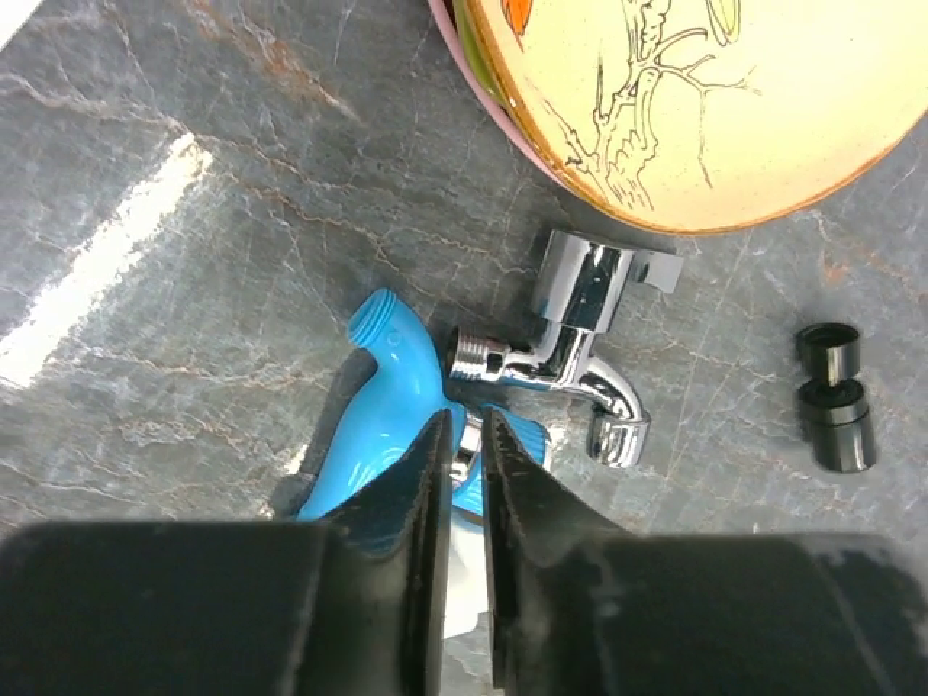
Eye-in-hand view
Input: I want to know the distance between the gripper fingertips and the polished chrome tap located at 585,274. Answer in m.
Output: 0.065
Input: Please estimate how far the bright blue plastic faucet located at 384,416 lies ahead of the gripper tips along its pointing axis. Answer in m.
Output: 0.018
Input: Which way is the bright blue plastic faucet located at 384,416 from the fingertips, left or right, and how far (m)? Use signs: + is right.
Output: -0.026
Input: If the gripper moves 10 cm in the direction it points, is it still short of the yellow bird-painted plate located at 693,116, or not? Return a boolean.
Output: False
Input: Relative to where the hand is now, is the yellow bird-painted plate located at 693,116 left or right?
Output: right
